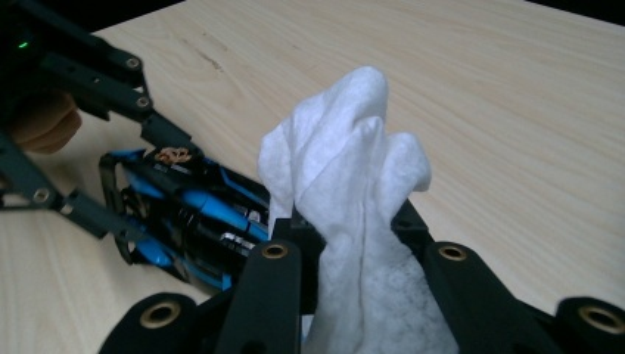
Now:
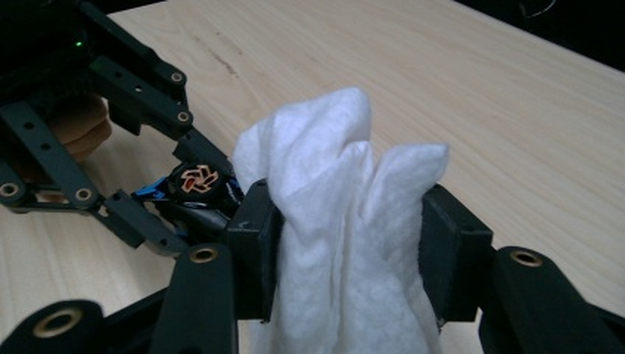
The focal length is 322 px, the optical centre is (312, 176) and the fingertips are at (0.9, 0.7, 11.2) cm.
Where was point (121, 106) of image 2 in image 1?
[84, 98]
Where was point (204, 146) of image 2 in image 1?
[166, 128]
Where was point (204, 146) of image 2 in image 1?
[166, 128]
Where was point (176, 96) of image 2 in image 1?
[135, 83]
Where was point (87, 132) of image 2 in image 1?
[56, 124]
